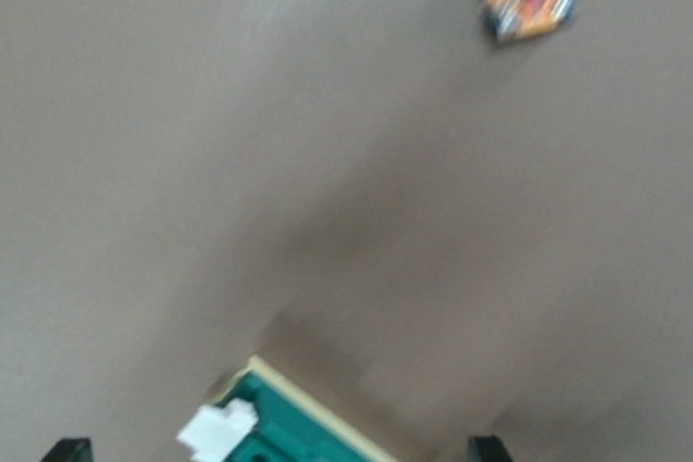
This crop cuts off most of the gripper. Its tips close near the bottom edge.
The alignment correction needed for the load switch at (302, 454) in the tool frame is 0.2 cm to the right and 7.5 cm down.
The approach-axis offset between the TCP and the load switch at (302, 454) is 15.3 cm.
